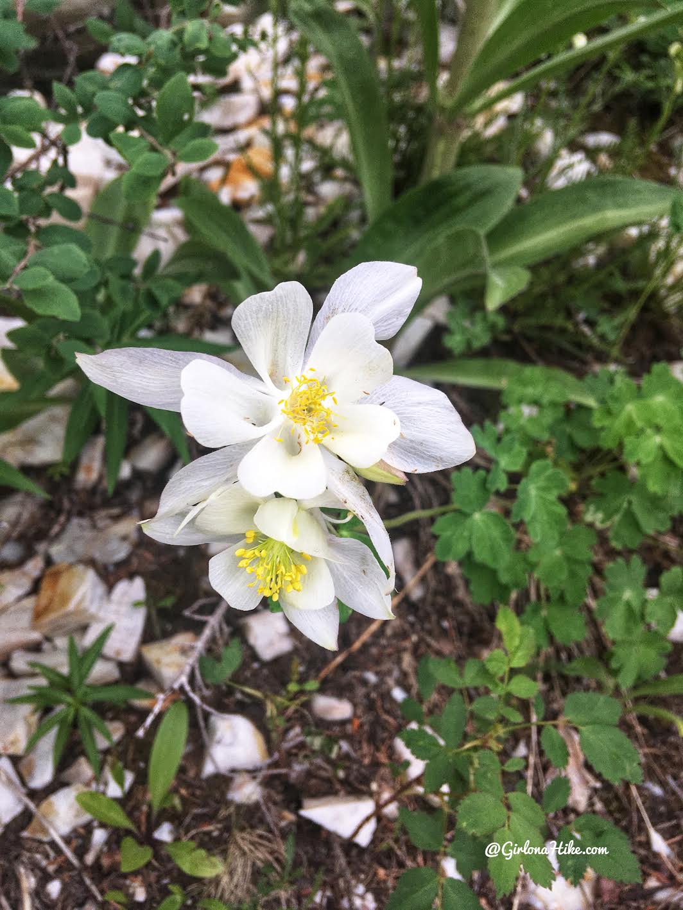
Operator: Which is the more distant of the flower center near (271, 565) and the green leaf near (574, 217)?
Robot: green leaf
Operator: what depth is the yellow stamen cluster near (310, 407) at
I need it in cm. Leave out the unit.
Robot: 15.8
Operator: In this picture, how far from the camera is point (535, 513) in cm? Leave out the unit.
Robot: 23.2
